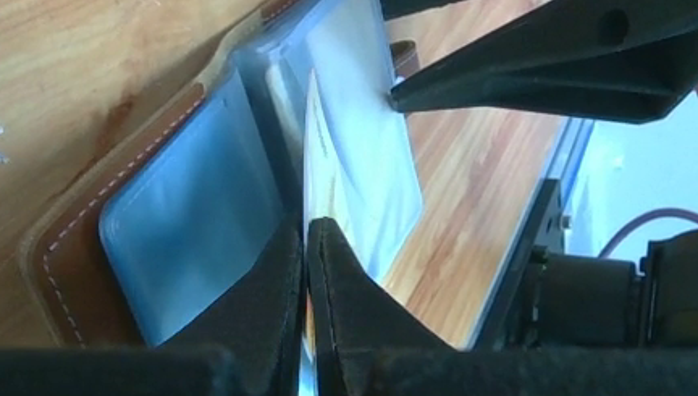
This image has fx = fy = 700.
**Question:** Determine whether pixel x=668, y=335 is positioned farther from the camera than pixel x=561, y=141. Return a boolean.
**Answer:** false

**Question:** Does pixel x=252, y=42 appear closer to the camera than pixel x=622, y=312 in this picture? Return a boolean.
**Answer:** true

**Question:** Give me the range from the camera to pixel x=123, y=303. Give it in centimetres.
**Answer:** ~12.7 centimeters

**Question:** Find the depth of pixel x=470, y=47. Give it in centimetres.
**Answer:** ~19.1 centimeters

**Question:** How far does the camera sit from pixel x=553, y=183 (centimetres)?
**Answer:** ~50.5 centimeters

**Question:** Please determine how far apart pixel x=470, y=47 and pixel x=123, y=303 are. Give it in centimetres.
**Answer:** ~11.6 centimeters

**Question:** Give me the direct distance from pixel x=252, y=42 to pixel x=561, y=141. Give it in centimetres.
**Answer:** ~42.7 centimeters

